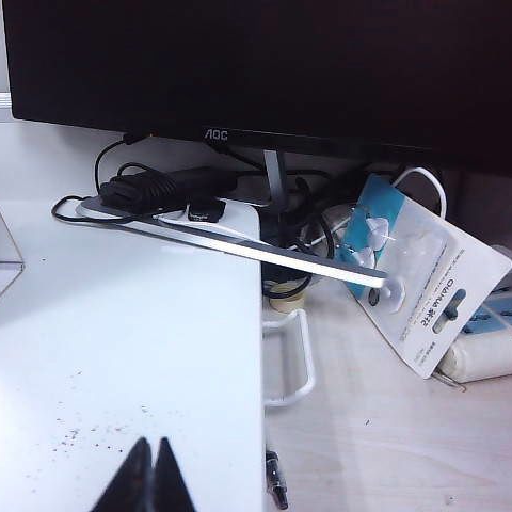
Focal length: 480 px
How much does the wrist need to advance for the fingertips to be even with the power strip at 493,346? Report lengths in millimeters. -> 202 mm
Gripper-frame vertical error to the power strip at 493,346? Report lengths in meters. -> down 0.153 m
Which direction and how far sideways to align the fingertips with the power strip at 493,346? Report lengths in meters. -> right 0.212 m
